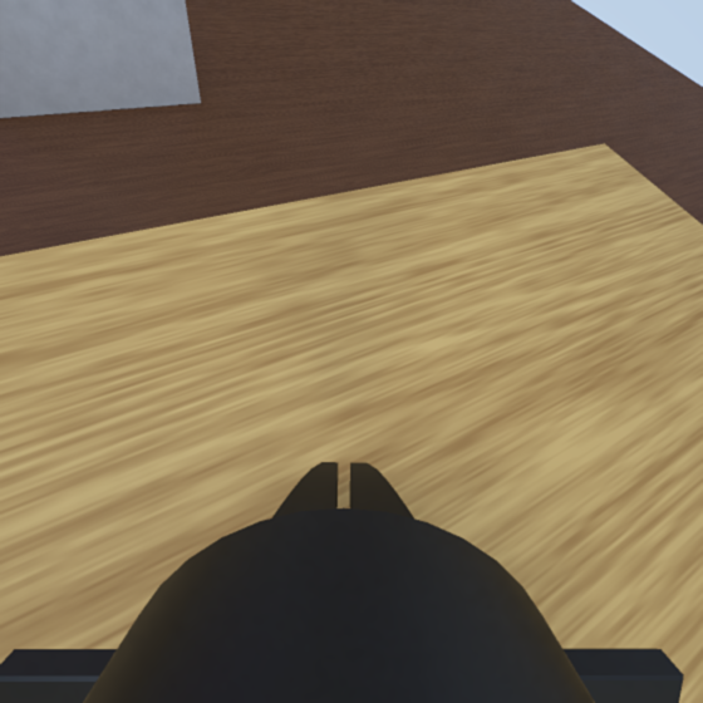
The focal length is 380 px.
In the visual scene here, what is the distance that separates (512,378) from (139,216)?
1.553 meters

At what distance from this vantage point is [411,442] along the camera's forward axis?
185 millimetres

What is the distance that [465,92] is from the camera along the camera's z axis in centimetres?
237.0

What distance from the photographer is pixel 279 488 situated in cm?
16.3

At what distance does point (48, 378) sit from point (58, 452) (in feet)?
0.119

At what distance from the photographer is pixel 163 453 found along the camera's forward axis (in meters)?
0.162

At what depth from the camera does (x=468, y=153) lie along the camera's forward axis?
201.1 cm

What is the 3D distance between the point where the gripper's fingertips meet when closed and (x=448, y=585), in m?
0.105

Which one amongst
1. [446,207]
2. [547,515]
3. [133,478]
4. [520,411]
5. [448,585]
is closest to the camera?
[448,585]

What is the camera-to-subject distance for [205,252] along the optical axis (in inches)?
8.73

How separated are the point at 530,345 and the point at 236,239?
0.627 ft

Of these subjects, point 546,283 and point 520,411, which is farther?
point 546,283

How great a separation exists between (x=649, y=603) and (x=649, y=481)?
0.058m

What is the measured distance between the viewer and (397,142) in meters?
1.945

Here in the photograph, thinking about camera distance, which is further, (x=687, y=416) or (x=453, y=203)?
(x=453, y=203)

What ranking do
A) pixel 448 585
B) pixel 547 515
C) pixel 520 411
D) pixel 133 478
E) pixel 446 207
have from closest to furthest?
pixel 448 585 < pixel 133 478 < pixel 547 515 < pixel 520 411 < pixel 446 207

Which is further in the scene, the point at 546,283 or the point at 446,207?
the point at 446,207

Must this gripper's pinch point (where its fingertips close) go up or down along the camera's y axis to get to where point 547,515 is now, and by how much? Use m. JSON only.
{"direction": "down", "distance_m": 0.028}

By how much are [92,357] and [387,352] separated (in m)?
0.146

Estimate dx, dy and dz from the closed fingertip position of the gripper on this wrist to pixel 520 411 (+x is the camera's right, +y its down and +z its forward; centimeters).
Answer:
(9.5, -1.7, 5.6)

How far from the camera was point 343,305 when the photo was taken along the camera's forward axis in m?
0.220

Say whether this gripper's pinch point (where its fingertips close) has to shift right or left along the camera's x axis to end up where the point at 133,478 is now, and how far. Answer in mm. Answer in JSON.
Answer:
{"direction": "left", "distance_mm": 87}

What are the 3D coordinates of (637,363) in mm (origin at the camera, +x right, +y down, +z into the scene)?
(180, 8, 238)

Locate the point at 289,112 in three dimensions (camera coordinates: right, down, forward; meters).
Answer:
(-0.315, -1.213, 1.911)

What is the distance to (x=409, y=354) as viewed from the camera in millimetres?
211

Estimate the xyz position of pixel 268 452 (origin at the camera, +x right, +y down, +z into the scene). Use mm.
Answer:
(-38, 46, 170)
